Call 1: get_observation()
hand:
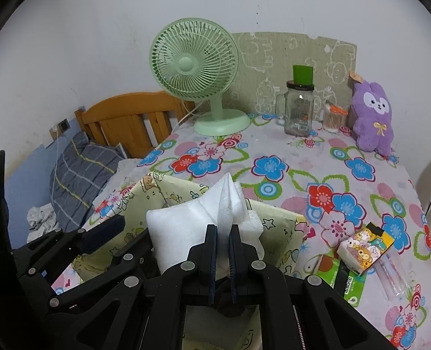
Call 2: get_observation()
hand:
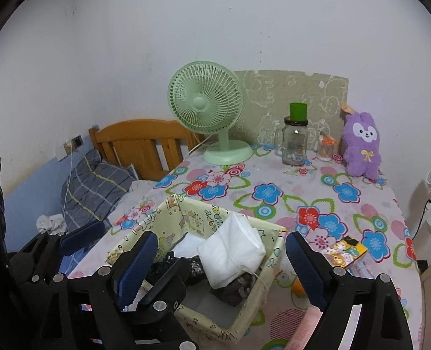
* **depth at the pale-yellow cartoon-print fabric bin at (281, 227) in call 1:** 158 millimetres
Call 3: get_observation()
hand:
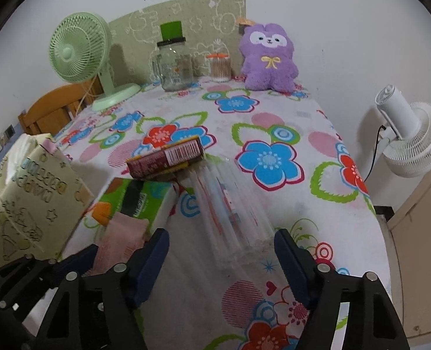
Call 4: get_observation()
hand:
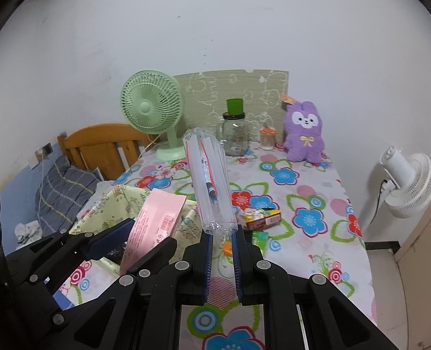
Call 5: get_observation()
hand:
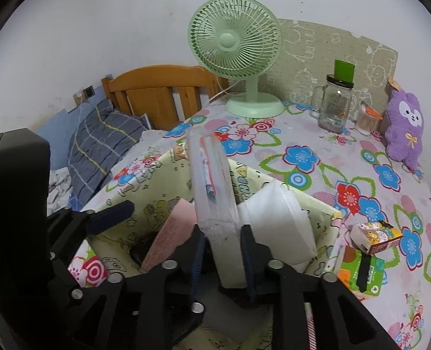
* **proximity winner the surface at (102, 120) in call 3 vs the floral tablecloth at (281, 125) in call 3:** the floral tablecloth at (281, 125) in call 3
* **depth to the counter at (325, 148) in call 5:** 340 millimetres
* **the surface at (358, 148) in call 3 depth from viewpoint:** 564 millimetres
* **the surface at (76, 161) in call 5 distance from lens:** 777 millimetres
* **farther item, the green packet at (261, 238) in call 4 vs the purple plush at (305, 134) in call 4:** the purple plush
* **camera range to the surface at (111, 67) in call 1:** 660 millimetres
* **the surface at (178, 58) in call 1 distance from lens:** 329 millimetres
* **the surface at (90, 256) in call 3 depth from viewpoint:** 109 millimetres
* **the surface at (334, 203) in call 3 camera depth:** 151 millimetres
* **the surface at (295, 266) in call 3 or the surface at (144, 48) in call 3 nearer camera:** the surface at (295, 266) in call 3
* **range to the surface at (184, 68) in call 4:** 610 millimetres
